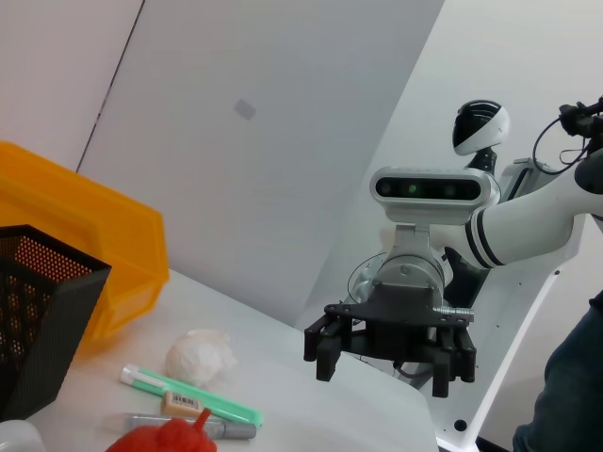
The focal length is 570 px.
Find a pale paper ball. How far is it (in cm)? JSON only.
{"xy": [200, 355], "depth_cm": 51.6}
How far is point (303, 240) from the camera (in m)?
0.862
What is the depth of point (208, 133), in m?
0.848
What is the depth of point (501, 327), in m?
2.018
